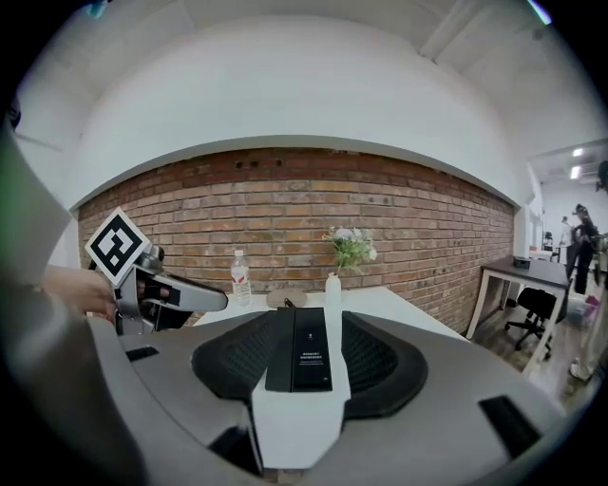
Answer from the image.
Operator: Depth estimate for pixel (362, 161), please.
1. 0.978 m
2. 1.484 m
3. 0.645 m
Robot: 3. 0.645 m
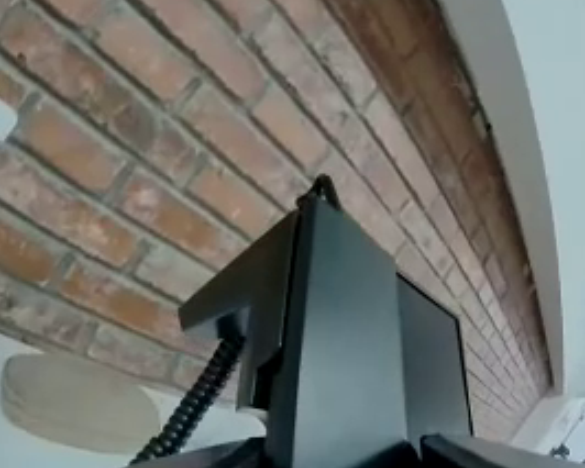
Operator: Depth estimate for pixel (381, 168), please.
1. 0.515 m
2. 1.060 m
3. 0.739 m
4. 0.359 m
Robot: 1. 0.515 m
